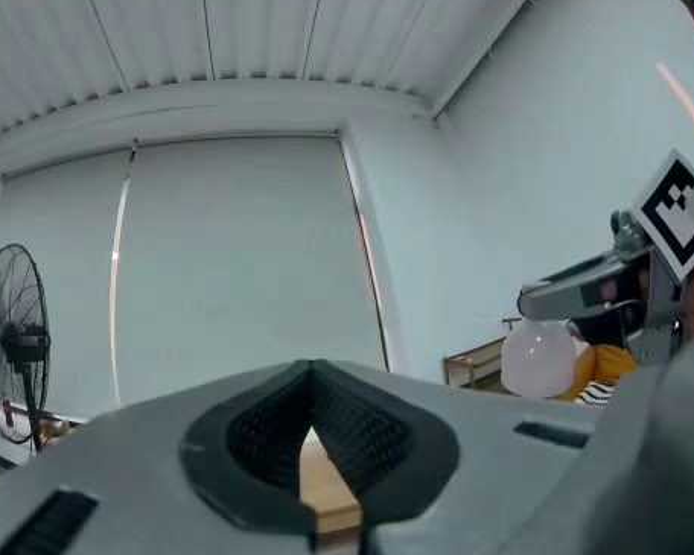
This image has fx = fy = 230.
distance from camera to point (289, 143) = 1.71m
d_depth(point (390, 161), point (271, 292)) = 0.32m
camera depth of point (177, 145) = 1.37m
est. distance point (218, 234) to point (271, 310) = 0.63m
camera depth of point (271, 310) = 1.39m
